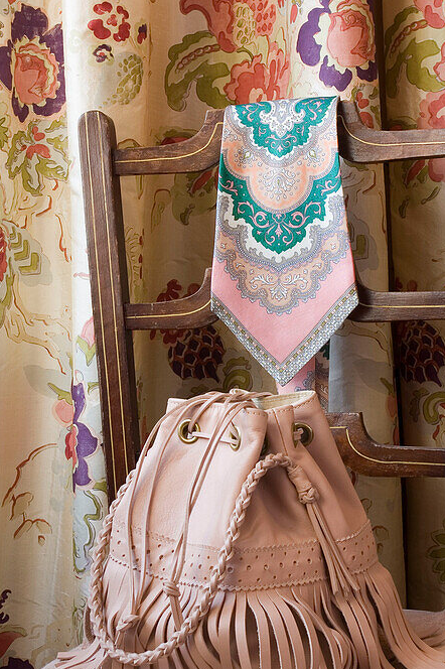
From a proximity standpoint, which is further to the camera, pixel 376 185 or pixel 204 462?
pixel 376 185

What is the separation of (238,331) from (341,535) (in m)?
0.26

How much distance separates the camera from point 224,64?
1.08m

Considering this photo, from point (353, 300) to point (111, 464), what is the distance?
29 cm

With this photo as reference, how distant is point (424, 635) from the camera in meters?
0.74

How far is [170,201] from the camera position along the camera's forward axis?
1079 millimetres

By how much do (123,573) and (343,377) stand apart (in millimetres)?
381

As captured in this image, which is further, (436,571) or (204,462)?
(436,571)

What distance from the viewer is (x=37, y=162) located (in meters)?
1.07

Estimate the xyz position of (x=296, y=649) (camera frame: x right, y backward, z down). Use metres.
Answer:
(0.05, -0.60, 0.22)

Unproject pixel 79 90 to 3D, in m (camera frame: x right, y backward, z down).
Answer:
(-0.16, -1.00, -0.27)

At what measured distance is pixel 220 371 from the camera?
1055mm

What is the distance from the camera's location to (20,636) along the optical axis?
3.35 feet

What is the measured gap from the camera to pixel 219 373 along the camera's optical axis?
1055 millimetres

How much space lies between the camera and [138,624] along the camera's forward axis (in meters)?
0.64

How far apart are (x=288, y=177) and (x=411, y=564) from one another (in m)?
0.46

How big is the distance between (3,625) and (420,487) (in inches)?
19.8

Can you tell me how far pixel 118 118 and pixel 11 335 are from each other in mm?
273

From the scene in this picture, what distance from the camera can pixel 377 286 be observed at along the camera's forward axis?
3.10 feet

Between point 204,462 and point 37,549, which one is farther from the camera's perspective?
point 37,549

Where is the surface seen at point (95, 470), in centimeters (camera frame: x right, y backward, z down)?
(-14, -98, 15)
